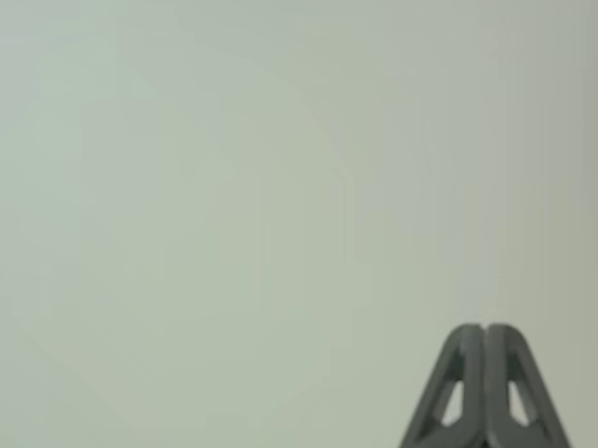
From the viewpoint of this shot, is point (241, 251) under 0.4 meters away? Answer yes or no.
no
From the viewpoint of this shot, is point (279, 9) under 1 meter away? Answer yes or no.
yes
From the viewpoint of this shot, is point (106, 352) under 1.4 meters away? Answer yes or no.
yes
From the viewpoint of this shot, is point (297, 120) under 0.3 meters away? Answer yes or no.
no
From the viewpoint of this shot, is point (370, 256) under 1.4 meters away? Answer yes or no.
yes
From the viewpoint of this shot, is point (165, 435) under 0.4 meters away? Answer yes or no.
no
